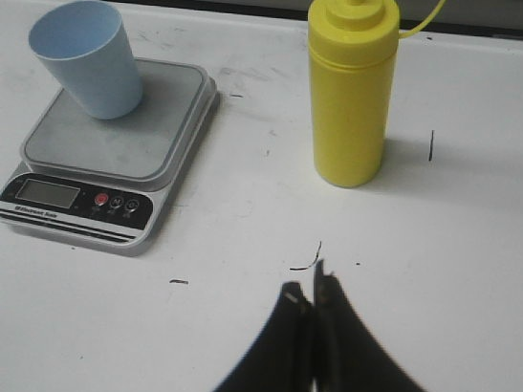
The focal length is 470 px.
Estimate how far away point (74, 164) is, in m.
0.42
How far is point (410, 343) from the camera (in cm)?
35.3
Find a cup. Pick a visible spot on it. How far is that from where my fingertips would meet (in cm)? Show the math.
Where the fingertips would meet: pixel (314, 316), depth ≈ 11.7 cm
Cup: pixel (79, 40), depth ≈ 41.8 cm
Ahead = object depth - fingertip depth = 41.8 - 11.7 = 30.1 cm
Right of the fingertips ≈ -19.9 cm
Down from the fingertips ≈ -16.1 cm
Distance = sqrt(ahead^2 + right^2 + down^2) = sqrt(30.1^2 + (-19.9)^2 + (-16.1)^2) = 39.5 cm
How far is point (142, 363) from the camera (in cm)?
35.5
